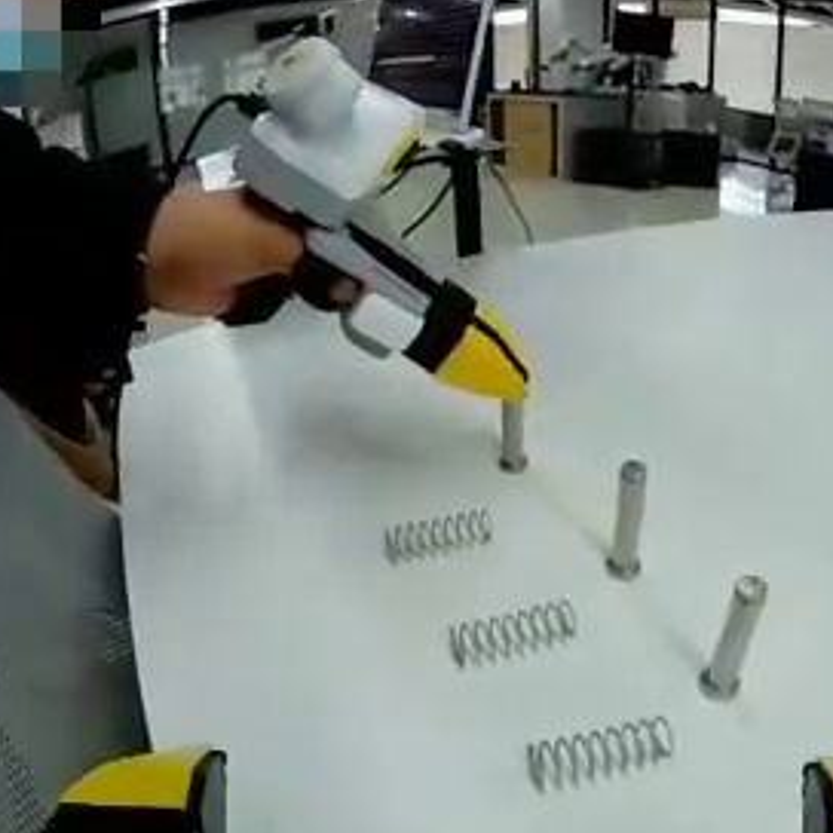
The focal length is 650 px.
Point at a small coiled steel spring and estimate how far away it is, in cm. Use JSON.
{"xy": [463, 531], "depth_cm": 32.6}
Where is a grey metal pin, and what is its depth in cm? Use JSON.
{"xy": [751, 595], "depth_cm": 20.8}
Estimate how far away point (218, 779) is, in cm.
8.8
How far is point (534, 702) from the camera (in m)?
0.243
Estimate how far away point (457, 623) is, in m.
0.278
